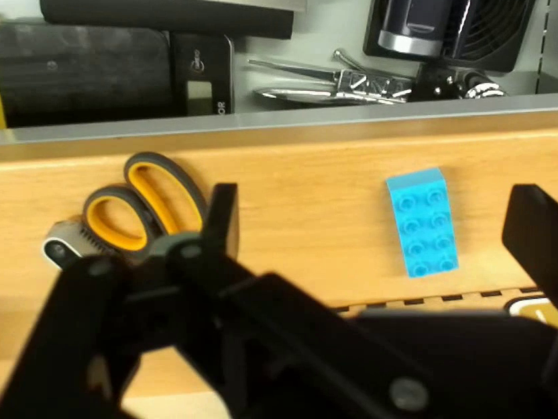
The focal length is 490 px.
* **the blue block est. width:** 3 cm
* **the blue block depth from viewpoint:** 31 cm
